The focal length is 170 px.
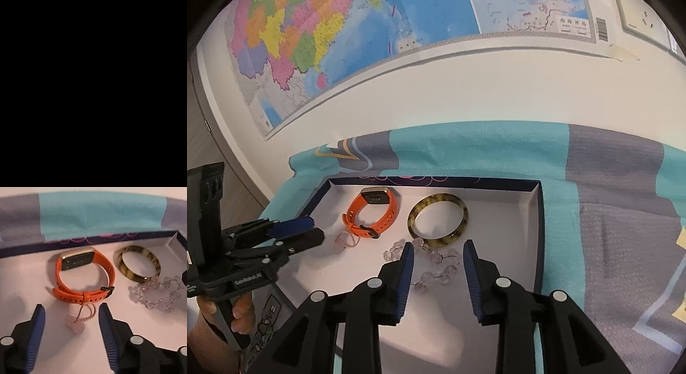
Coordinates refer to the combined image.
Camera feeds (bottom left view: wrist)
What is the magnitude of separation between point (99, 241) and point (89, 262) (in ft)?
0.098

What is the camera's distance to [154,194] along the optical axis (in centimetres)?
30.1

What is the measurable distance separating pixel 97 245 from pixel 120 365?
163 mm

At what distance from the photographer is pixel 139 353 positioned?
75 mm

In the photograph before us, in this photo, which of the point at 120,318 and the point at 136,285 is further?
the point at 136,285

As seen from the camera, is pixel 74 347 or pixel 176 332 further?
pixel 176 332

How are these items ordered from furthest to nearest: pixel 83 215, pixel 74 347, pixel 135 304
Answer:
pixel 83 215 → pixel 135 304 → pixel 74 347

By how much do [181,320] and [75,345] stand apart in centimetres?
13.1

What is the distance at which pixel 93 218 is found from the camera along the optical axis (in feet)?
0.888

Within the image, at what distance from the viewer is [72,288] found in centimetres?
18.5

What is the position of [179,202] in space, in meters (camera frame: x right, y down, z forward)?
(0.206, -0.172, 0.330)

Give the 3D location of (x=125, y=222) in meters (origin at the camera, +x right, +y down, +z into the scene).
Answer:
(0.062, -0.105, 0.301)

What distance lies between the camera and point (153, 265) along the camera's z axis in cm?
23.4

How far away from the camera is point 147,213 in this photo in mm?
308

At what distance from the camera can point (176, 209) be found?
0.329m

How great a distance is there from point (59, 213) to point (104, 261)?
11.0 cm

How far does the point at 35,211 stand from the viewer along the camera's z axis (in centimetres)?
22.5

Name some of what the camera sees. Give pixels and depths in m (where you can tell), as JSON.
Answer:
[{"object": "orange watch", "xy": [83, 277], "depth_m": 0.197}, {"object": "cord", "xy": [77, 322]}, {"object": "shallow white box", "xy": [3, 286], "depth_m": 0.167}, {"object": "tortoiseshell bangle", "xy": [138, 265]}, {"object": "clear bead bracelet", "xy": [156, 293]}]
